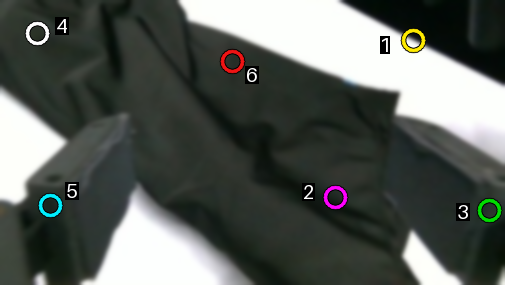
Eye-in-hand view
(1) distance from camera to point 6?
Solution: roughly 29.6 cm
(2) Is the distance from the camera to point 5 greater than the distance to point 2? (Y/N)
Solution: N
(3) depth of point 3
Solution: roughly 7.0 cm
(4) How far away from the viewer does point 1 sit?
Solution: roughly 44.3 cm
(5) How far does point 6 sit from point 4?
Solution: roughly 14.7 cm
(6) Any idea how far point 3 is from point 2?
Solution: roughly 15.6 cm
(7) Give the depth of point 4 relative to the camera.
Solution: roughly 22.9 cm
